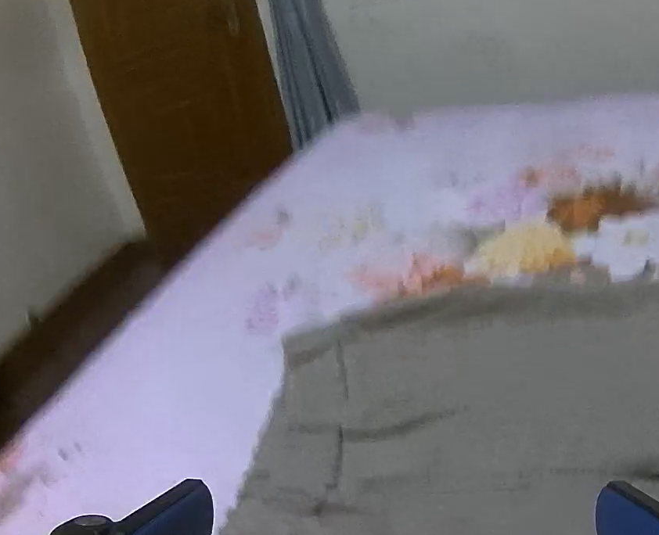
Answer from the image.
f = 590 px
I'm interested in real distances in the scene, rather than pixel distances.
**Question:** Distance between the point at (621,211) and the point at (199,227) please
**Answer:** Around 2.16 metres.

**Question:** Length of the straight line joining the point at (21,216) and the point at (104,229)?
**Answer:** Around 0.49 metres.

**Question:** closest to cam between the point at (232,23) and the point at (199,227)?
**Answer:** The point at (232,23).

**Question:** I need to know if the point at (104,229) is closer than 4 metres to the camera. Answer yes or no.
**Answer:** Yes.

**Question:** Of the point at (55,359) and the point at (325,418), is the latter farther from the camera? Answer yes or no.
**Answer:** No.

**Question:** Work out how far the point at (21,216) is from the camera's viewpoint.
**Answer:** Around 2.17 metres.

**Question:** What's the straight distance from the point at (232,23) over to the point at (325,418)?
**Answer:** Around 1.97 metres.

